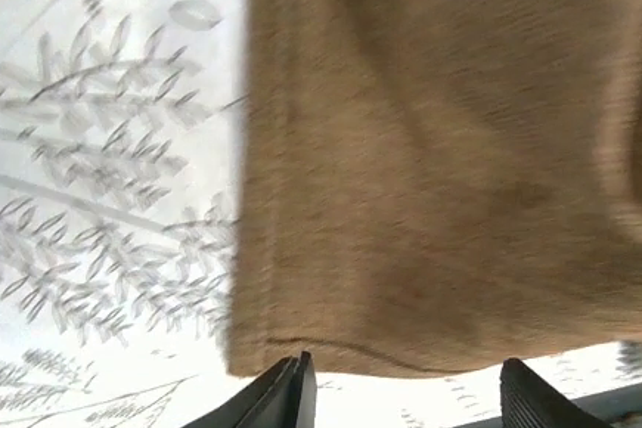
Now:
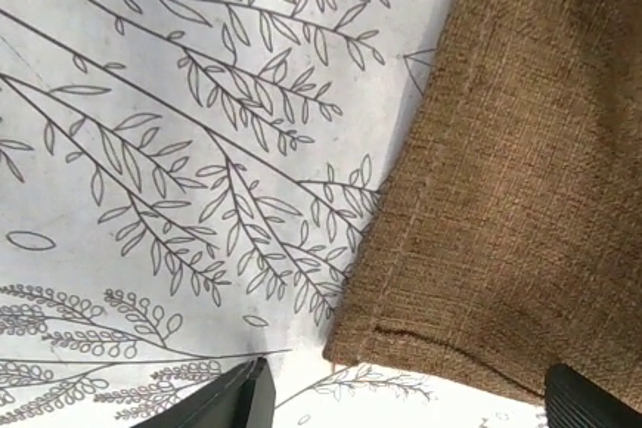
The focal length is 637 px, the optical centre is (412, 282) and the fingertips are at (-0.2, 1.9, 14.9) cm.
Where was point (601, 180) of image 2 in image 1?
[425, 172]
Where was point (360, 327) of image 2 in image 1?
[251, 341]
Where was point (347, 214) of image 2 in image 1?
[216, 246]
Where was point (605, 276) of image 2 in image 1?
[446, 252]
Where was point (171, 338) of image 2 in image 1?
[93, 383]
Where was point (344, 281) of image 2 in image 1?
[232, 303]
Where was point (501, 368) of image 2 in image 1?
[387, 353]
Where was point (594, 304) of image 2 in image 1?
[442, 278]
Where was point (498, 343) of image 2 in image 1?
[379, 331]
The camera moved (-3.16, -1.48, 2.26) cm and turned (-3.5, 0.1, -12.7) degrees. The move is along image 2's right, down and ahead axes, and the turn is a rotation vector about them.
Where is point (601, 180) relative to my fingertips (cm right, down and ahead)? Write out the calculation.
Match in image 1: (425, 172)
Lens distortion: small
Corrected for the turn = (425, 172) rotated by (3.5, -0.1, 12.7) degrees = (453, 137)
Shift in x = 453 - 601 = -148 px
Pixels from centre = 453 - 412 = 41 px
Depth = (focal length * move right - pixels from centre * move ahead) / shift = (637 * (-3.16) - 41 * 2.26) / (-148) = (-2012.92 - 92.66) / (-148) = -2105.58 / (-148) = 14.2 cm
Right of the camera = (x - centre x) * depth / focal length = (601 - 412) * 14.2 / 637 = 4.2 cm
Down from the camera = (y - centre y) * depth / focal length = (180 - 282) * 14.2 / 637 = -2.3 cm
Offset = (right, down, depth) - fingertips = (4.2, -2.3, 14.2) - (-0.2, 1.9, 14.9) = (4.4, -4.2, -0.7) cm
Between the fingers? no
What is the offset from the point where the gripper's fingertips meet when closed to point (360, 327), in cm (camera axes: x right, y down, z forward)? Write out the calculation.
Match in image 1: (251, 341)
Lens distortion: small
Corrected for the turn = (251, 341) rotated by (3.5, -0.1, 12.7) degrees = (245, 265)
Shift in x = 245 - 360 = -115 px
Pixels from centre = 245 - 412 = -167 px
Depth = (focal length * move right - pixels from centre * move ahead) / shift = (637 * (-3.16) - (-167) * 2.26) / (-115) = (-2012.92 - (-377.42)) / (-115) = -1635.5 / (-115) = 14.2 cm
Right of the camera = (x - centre x) * depth / focal length = (360 - 412) * 14.2 / 637 = -1.2 cm
Down from the camera = (y - centre y) * depth / focal length = (327 - 282) * 14.2 / 637 = 1.0 cm
Offset = (right, down, depth) - fingertips = (-1.2, 1.0, 14.2) - (-0.2, 1.9, 14.9) = (-1.0, -0.9, -0.7) cm
Between the fingers? maybe
